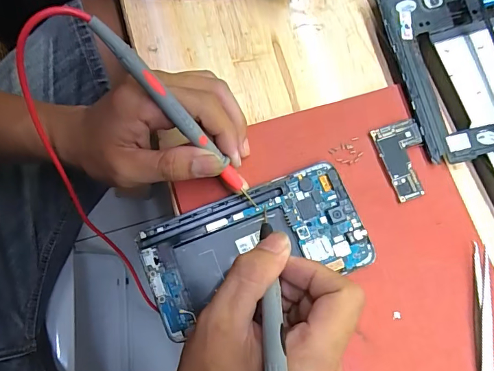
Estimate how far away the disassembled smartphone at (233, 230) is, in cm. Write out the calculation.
Opposite edges: (152, 291), (355, 206)
Real size across the view ≈ 14.9 cm
Size in the image = √((355 − 152)² + (291 − 206)²) = 220 px
Focal length ≈ 400 px
Depth = focal length × real size ÷ size in the image = 400 × 14.9 ÷ 220 = 27.1 cm
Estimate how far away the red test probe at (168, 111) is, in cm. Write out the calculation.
Opposite edges: (92, 16), (251, 199)
Real size across the view ≈ 14.1 cm
Size in the image = √((251 − 92)² + (199 − 16)²) = 242 px
Depth = focal length × real size ÷ size in the image = 400 × 14.1 ÷ 242 = 23.3 cm
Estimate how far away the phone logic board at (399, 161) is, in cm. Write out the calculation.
Opposite edges: (391, 124), (422, 195)
Real size across the view ≈ 5.6 cm
Size in the image = √((422 − 391)² + (195 − 124)²) = 77 px
Depth = focal length × real size ÷ size in the image = 400 × 5.6 ÷ 77 = 29.1 cm
